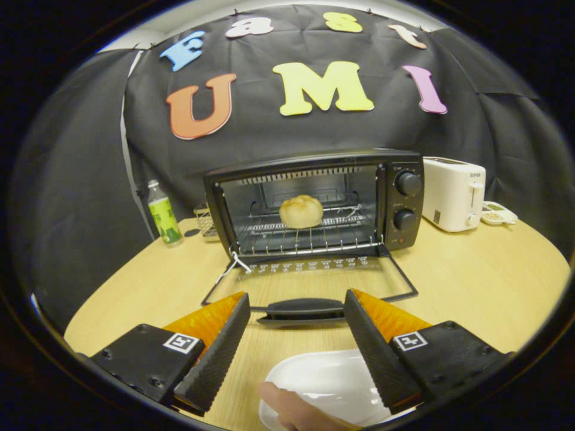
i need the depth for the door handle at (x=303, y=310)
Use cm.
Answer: Approx. 17.8 centimeters.
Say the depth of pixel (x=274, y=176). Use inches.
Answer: Approx. 10.2 inches.
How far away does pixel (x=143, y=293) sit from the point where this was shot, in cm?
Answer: Approx. 27.6 centimeters.
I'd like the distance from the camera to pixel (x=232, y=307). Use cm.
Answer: Approx. 11.6 centimeters.
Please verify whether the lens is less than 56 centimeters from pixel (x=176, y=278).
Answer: Yes.
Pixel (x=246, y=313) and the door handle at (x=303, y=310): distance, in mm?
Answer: Approx. 74 millimeters.
